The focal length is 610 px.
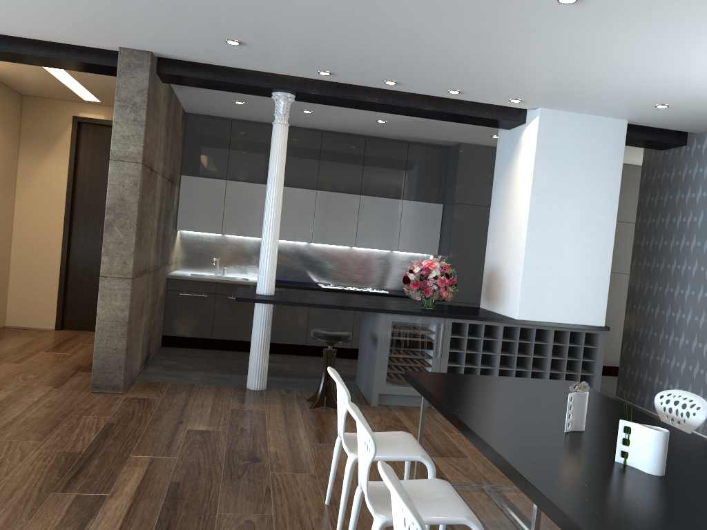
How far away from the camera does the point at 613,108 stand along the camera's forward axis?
18.6ft

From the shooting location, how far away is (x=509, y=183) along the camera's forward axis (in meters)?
6.43

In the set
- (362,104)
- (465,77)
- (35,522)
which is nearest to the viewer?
(35,522)

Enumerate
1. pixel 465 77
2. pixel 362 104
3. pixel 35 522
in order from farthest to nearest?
pixel 362 104 → pixel 465 77 → pixel 35 522

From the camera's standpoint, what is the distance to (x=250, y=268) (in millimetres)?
8529

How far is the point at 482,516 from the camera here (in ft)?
11.8

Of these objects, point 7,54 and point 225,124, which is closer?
point 7,54

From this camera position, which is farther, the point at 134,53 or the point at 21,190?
the point at 21,190

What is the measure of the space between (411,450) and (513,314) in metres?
3.12

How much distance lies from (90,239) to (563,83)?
6186mm

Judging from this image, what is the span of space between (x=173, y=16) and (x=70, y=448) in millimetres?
3042

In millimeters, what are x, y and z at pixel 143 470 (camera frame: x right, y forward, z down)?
(-1293, 3779, 1268)

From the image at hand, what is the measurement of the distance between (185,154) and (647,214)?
5701mm

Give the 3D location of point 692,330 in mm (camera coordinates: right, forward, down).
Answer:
(3405, 6143, 662)

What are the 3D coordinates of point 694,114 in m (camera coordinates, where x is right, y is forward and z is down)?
(3.12, 5.61, -1.38)

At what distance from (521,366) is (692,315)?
1.79m

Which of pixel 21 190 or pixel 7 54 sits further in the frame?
pixel 21 190

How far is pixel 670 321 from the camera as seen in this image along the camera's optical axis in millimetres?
6474

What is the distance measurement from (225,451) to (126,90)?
124 inches

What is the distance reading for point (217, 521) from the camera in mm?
3211

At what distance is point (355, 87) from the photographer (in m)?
5.88

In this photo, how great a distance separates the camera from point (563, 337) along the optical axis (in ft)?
20.4

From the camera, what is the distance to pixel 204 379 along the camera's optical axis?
6.19 metres
